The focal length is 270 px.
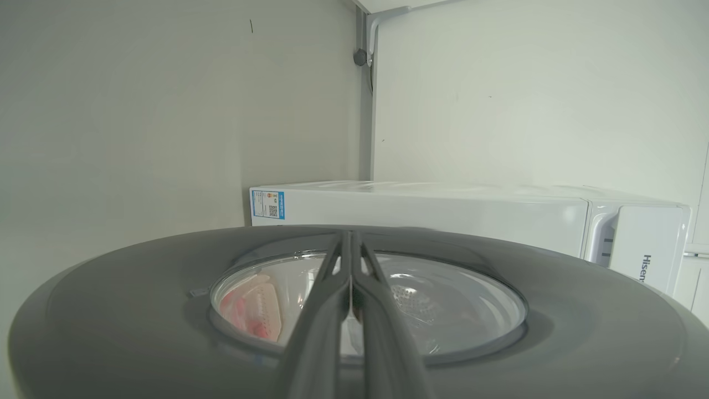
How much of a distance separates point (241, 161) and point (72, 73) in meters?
0.331

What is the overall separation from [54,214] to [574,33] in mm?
1327

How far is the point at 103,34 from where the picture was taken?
1.335ft

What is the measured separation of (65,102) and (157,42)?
0.643 ft

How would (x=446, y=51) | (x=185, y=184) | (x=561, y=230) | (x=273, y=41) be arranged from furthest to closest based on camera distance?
(x=446, y=51) > (x=273, y=41) > (x=185, y=184) > (x=561, y=230)

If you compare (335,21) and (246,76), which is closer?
(246,76)

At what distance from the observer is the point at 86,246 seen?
406 millimetres

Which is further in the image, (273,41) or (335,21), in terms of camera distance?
(335,21)

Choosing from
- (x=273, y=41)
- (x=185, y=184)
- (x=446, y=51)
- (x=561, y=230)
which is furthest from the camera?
(x=446, y=51)

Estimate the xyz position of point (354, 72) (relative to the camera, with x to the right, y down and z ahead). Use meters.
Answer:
(-0.003, -0.610, 1.167)

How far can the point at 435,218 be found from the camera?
0.461 m

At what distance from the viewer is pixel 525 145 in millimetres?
917

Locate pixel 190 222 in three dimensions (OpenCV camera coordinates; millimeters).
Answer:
(-342, 19, 560)

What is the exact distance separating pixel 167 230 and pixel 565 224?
0.677 meters

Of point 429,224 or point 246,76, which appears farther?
point 246,76

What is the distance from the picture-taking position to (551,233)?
0.390 m

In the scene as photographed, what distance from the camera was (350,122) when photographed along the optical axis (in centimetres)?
116.2

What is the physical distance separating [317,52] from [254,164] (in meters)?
0.496

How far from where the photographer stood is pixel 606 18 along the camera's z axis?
764mm

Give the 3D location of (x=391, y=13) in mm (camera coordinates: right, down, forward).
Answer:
(144, -808, 1073)

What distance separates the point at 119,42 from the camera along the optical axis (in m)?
0.428

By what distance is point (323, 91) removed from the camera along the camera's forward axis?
96.9 centimetres
